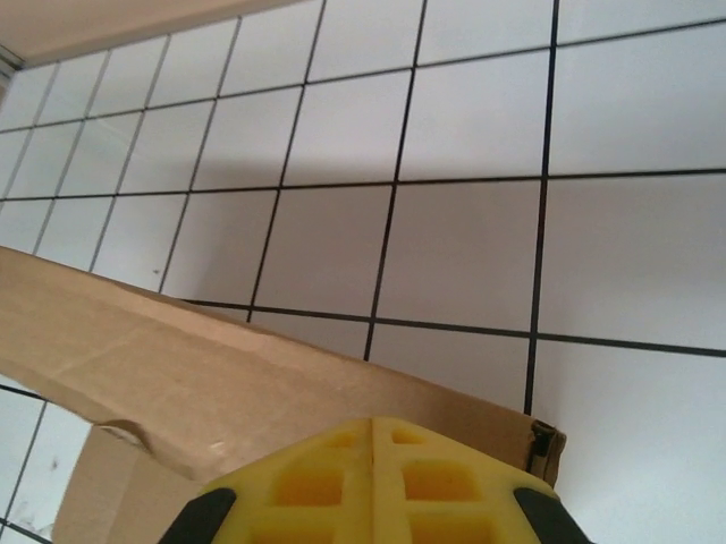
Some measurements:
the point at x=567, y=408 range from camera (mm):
236
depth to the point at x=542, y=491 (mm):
62
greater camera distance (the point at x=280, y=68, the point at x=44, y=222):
point at x=44, y=222
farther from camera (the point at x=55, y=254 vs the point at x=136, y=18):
point at x=136, y=18
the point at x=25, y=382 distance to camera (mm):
173
